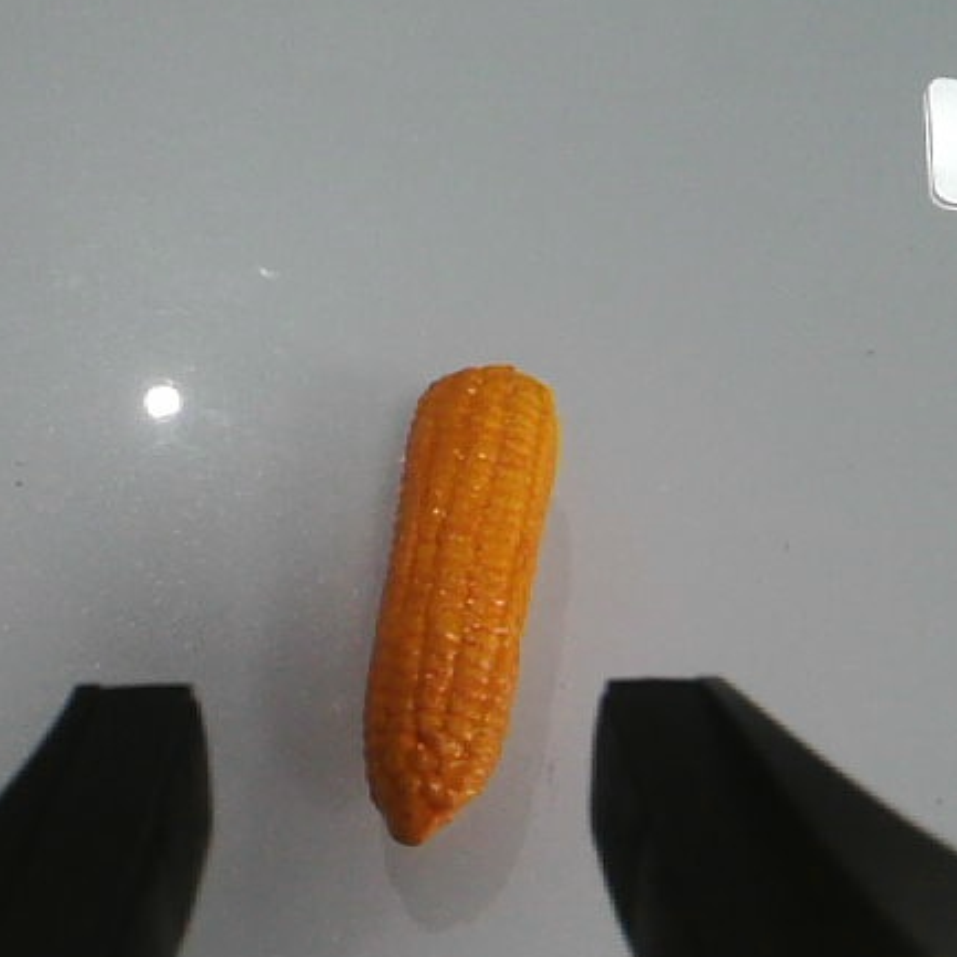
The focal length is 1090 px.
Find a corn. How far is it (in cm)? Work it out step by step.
Position in the image: (482, 445)
Edges: (415, 843), (497, 365)
Size in pixels = √((497 − 415)² + (843 − 365)²) = 485 px
Physical size ≈ 13.4 cm
Distance from the camera = focal length × physical size / size in pixels = 1090 × 13.4 / 485 = 30.1 cm
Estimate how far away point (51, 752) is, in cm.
9.8
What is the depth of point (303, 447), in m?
0.35
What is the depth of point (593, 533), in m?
0.34
